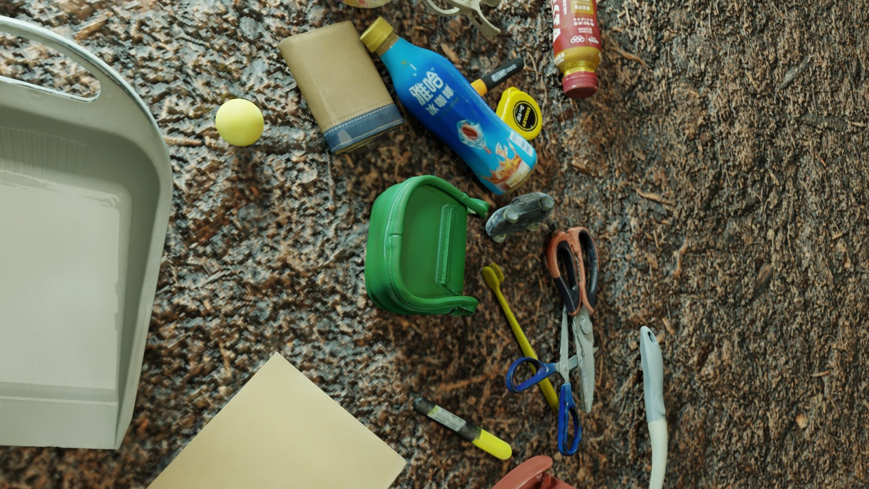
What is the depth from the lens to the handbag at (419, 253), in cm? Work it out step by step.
Edge pixels: (426, 175), (426, 314)
True span across the view ~ 13.6 cm
Apparent span = 314 - 175 = 139 px
Focal length ~ 620 px
Depth = focal length * true span / apparent span = 620 * 13.6 / 139 = 60.7 cm
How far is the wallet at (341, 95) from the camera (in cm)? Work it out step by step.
Edge pixels: (312, 30), (370, 141)
True span across the view ~ 12.1 cm
Apparent span = sqrt((370 - 312)**2 + (141 - 30)**2) = 125 px
Depth = focal length * true span / apparent span = 620 * 12.1 / 125 = 60.0 cm
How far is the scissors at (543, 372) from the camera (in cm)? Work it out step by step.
Edge pixels: (564, 307), (564, 456)
True span across the view ~ 16.3 cm
Apparent span = 456 - 307 = 149 px
Depth = focal length * true span / apparent span = 620 * 16.3 / 149 = 67.8 cm
